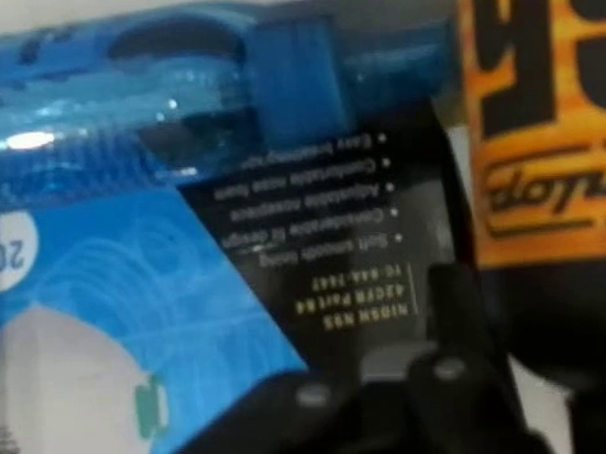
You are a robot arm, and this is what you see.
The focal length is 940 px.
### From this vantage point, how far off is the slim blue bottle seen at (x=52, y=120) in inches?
Approx. 6.5 inches.

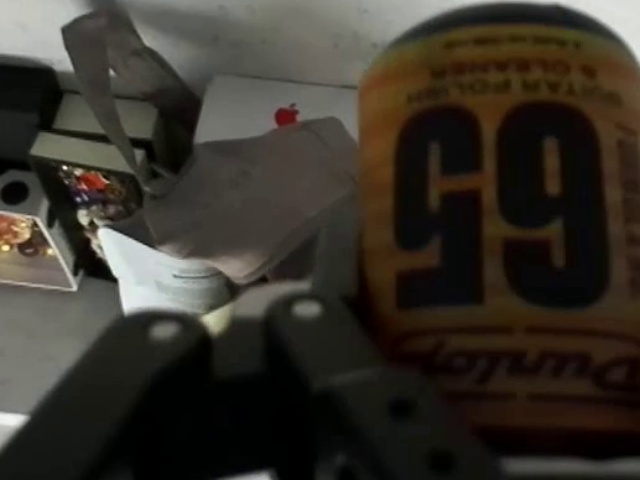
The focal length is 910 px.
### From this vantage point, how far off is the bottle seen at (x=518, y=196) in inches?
Approx. 5.1 inches.

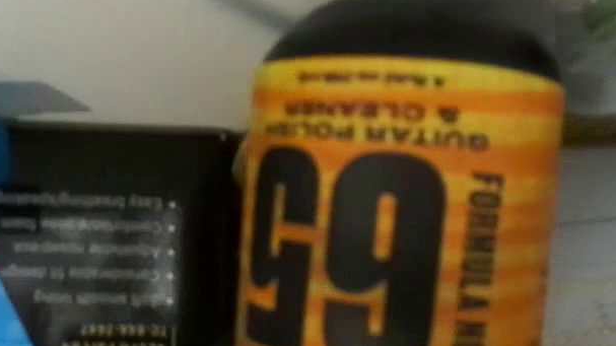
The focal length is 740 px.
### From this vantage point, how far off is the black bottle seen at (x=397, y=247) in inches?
Approx. 4.2 inches.

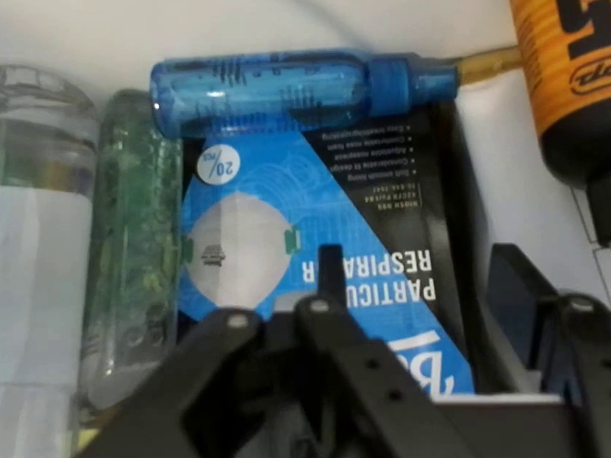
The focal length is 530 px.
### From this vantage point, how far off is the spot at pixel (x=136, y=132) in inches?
Approx. 8.9 inches.

